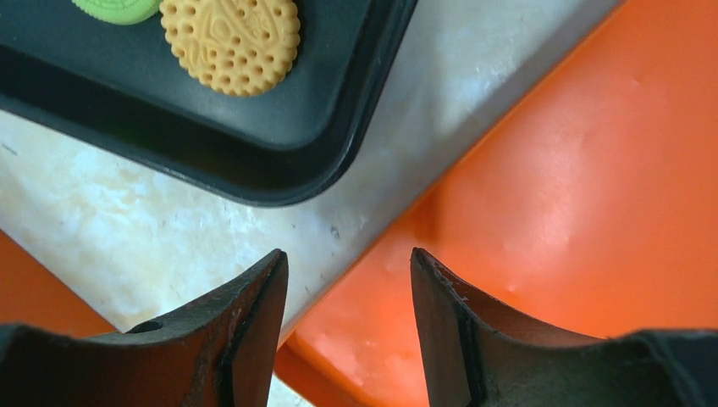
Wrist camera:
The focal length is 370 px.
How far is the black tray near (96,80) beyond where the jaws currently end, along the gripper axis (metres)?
~0.054 metres
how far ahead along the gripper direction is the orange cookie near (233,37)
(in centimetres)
~4.4 centimetres
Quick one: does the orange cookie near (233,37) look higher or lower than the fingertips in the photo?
higher
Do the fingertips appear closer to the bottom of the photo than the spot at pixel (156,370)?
no
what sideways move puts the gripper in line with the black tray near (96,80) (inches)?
left: 4.1 inches
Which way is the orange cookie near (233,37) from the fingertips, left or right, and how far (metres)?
left: 0.039 metres
